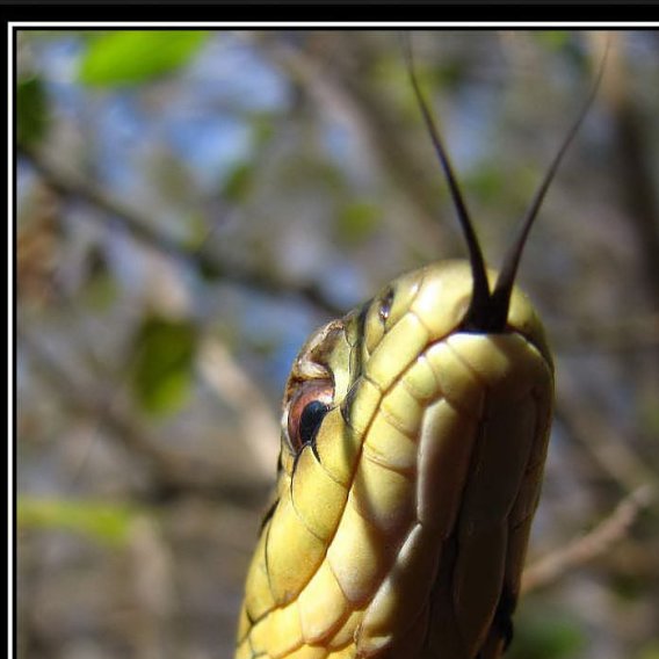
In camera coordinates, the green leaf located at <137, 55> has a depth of 197 mm.
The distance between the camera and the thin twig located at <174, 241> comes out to 238 mm.
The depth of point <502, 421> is 148 mm.
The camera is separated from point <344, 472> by 153 mm.
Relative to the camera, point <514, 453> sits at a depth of 149 mm.
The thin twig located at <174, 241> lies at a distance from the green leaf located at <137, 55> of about 45 mm.
